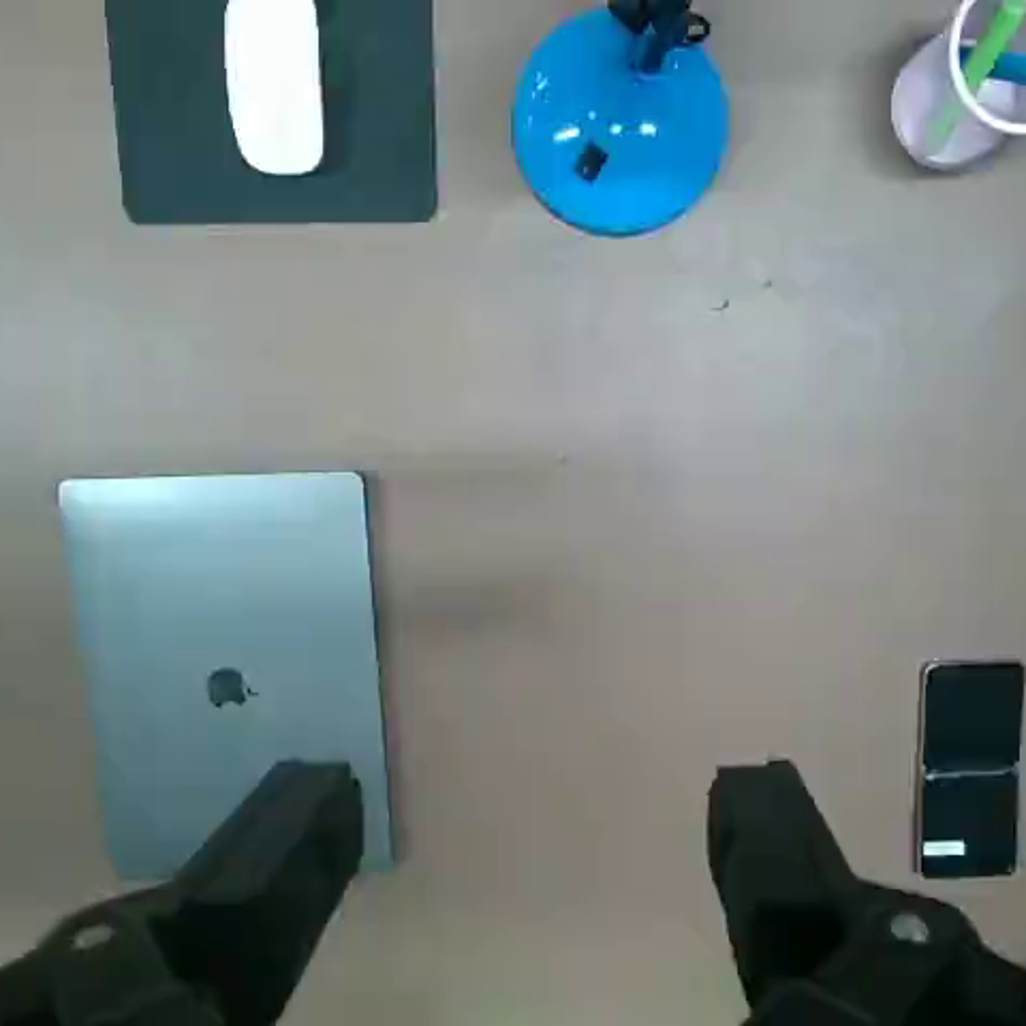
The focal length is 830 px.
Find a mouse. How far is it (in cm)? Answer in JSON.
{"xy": [278, 84], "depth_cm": 51.0}
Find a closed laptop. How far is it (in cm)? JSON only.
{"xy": [221, 663], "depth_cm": 59.4}
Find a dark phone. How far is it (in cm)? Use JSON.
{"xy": [971, 768], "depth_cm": 61.0}
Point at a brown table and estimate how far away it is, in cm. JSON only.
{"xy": [755, 469], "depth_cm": 57.5}
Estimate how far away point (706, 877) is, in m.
0.626
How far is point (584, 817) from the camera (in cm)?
61.8
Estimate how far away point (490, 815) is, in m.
0.617
